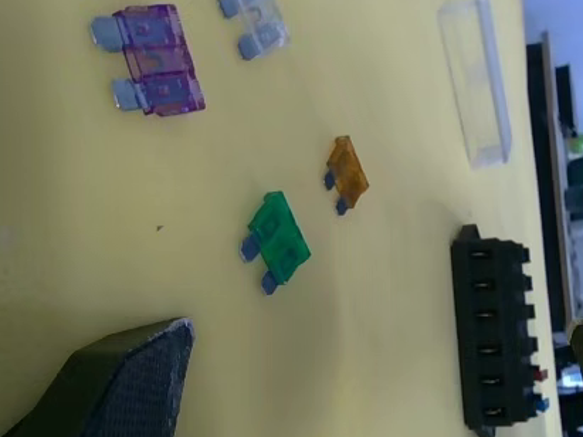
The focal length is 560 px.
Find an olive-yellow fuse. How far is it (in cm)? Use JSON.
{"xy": [346, 169], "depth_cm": 16.8}
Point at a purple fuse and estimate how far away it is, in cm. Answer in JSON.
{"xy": [152, 60], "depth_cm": 9.7}
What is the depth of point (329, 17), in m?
0.173
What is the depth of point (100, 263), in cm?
8.7
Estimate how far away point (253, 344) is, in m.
0.120
